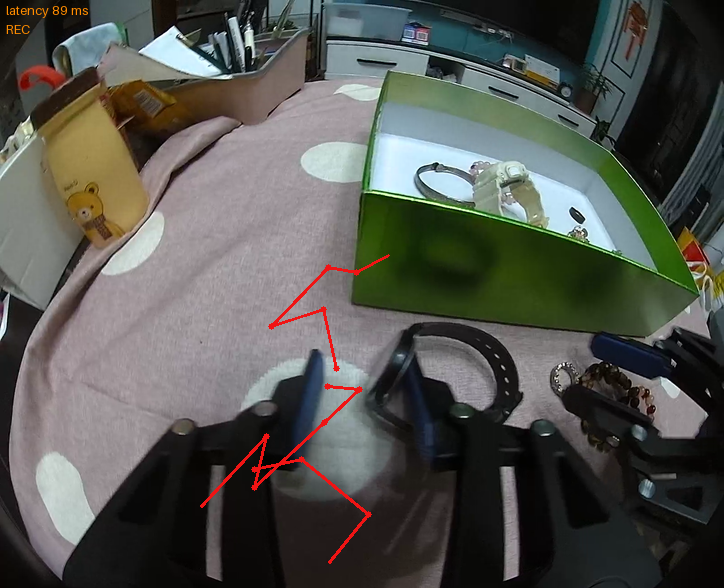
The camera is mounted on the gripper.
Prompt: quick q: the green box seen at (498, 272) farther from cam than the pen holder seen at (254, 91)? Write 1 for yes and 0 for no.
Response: 0

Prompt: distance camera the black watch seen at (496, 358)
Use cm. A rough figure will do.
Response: 12 cm

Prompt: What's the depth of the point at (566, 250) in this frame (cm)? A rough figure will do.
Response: 9 cm

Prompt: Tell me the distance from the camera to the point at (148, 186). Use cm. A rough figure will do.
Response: 18 cm

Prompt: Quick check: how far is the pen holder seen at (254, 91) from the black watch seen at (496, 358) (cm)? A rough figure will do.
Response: 32 cm

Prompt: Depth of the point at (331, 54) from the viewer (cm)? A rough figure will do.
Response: 119 cm

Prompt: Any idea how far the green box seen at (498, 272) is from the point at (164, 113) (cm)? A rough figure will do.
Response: 33 cm

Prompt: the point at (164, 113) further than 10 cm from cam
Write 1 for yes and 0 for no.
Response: 1

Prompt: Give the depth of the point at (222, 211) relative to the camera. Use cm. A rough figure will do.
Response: 18 cm

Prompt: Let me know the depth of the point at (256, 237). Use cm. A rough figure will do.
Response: 17 cm

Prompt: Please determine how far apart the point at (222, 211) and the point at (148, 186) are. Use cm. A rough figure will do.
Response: 10 cm

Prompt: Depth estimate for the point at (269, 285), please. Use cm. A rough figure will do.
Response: 15 cm

